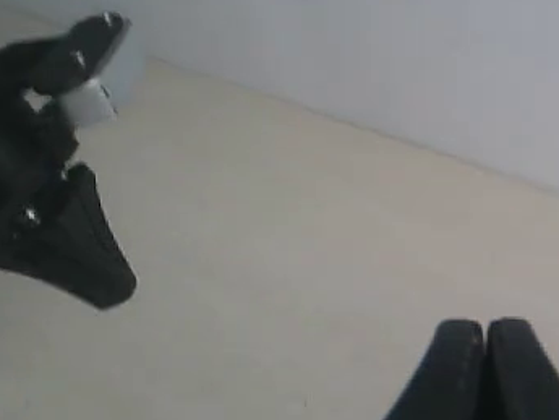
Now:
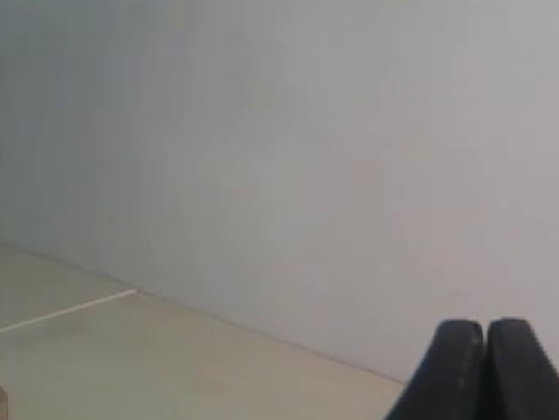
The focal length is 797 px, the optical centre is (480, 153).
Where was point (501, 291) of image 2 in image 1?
[503, 46]
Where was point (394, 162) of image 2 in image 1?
out of view
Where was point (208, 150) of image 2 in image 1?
out of view
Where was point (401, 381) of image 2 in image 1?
[399, 142]
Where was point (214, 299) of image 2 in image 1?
[196, 58]
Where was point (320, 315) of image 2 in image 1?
[309, 74]
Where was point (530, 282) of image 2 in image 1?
[535, 36]
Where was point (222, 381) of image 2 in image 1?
[210, 146]
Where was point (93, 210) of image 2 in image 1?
out of view
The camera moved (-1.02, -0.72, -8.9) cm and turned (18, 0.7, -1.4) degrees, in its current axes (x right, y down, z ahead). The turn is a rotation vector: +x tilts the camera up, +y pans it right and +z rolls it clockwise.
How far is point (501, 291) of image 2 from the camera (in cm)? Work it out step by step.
Match in image 1: (503, 46)
Lens distortion: small
Without the rotation = (503, 46) rotated by (-18, -0.7, 1.4) degrees = (493, 299)
Disparity in x = 493 − 501 = -8 px, too small to triangulate
Estimated depth ≈ 84.8 cm
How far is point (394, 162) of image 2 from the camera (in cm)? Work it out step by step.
Match in image 1: out of view, so can't triangulate
Estimated depth ≈ 88.1 cm
